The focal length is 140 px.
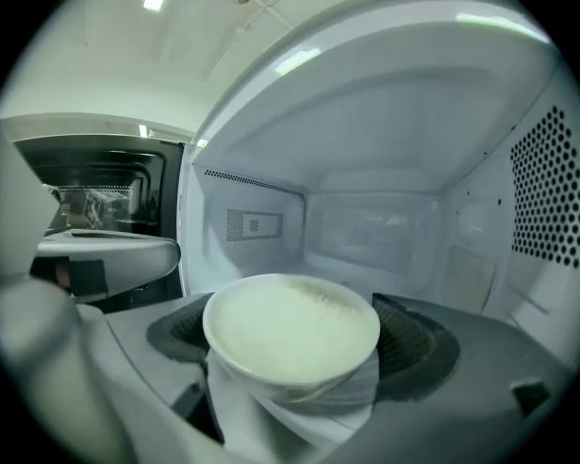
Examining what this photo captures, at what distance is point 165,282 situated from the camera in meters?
0.151

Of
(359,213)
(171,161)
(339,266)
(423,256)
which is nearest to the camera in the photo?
(171,161)

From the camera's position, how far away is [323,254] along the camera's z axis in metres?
0.327

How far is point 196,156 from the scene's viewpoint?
13.0 cm

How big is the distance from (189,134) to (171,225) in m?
2.480

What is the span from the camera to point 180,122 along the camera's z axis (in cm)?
138.5

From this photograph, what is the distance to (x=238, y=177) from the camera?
19.7cm

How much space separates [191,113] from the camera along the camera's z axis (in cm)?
145.4

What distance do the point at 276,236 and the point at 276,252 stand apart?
3.6 cm

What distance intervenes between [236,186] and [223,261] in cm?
12.1

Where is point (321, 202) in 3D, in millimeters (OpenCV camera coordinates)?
(71, -67, 314)

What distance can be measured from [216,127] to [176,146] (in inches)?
4.02

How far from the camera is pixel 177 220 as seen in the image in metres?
0.155

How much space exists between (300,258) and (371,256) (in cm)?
16.0

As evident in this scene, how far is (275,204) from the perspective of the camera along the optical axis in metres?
0.287

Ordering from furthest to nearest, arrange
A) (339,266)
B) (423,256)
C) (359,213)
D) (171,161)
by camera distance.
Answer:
(339,266) → (359,213) → (423,256) → (171,161)

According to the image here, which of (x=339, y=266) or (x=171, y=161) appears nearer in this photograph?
(x=171, y=161)

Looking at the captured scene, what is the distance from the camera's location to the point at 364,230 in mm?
260

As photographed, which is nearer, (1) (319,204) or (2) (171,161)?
(2) (171,161)

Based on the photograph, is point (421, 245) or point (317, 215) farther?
point (317, 215)

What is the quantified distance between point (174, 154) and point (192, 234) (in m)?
0.106

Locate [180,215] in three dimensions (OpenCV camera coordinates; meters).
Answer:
(-0.140, -0.020, 0.156)

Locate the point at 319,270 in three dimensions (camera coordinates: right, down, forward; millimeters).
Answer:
(64, 84, 304)
